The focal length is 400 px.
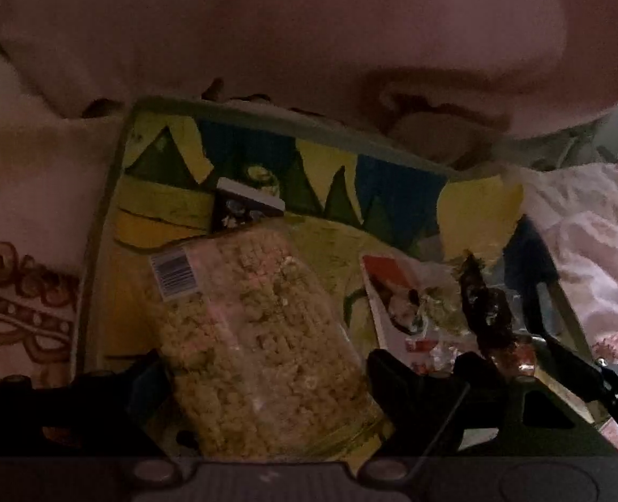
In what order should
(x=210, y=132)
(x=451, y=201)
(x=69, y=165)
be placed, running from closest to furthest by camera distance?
(x=69, y=165) < (x=210, y=132) < (x=451, y=201)

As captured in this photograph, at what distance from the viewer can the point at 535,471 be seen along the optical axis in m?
0.054

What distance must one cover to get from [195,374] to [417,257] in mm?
211

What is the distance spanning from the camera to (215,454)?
0.112 meters

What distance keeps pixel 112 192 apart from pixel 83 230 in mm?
24

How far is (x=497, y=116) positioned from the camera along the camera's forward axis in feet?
1.378

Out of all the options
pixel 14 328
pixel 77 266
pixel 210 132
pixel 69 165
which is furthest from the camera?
pixel 210 132

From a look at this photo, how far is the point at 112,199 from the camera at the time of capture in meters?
0.182

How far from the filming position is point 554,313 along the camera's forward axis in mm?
301

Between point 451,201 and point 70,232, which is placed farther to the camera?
point 451,201

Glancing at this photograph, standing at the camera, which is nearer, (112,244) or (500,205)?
(112,244)

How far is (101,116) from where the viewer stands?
233mm

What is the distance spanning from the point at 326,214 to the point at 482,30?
0.319 m

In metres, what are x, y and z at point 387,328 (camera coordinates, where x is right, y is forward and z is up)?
(0.047, 0.231, -0.046)

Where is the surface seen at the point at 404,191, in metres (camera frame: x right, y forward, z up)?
(0.082, 0.332, 0.051)

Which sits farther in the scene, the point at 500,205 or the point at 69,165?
the point at 500,205

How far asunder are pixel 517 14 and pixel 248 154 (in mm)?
372

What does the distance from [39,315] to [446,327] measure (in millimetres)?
234

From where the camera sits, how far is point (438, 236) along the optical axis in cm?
33.0

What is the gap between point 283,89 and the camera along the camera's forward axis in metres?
0.461

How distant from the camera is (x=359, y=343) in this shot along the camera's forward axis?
21.8 centimetres

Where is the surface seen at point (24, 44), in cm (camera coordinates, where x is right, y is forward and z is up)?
(-22.5, 22.6, 17.2)

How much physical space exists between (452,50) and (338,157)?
245mm
